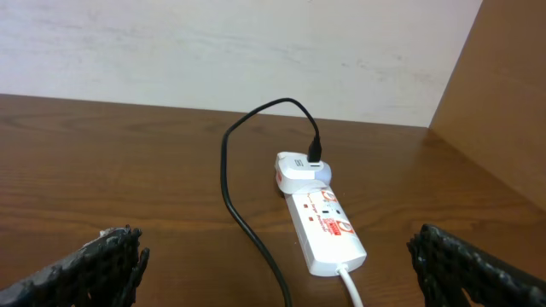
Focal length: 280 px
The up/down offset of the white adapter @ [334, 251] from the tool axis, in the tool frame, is 6 inches down.
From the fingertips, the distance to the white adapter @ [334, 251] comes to 8 inches.
